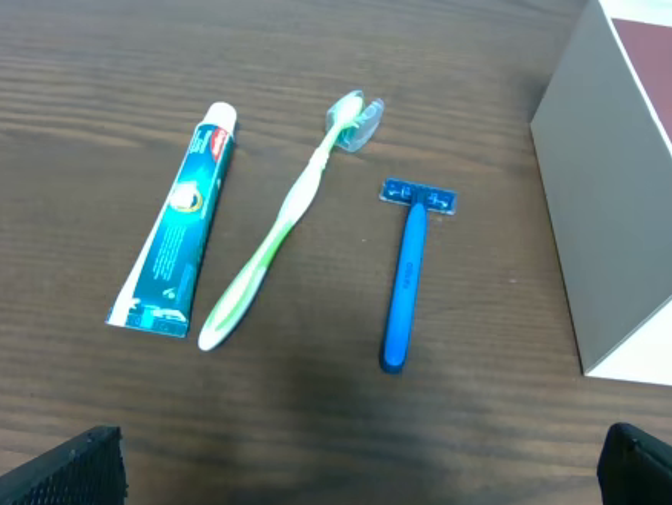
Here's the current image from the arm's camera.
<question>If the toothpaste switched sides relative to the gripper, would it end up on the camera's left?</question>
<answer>No.</answer>
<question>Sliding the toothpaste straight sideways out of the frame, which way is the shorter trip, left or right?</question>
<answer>Left.</answer>
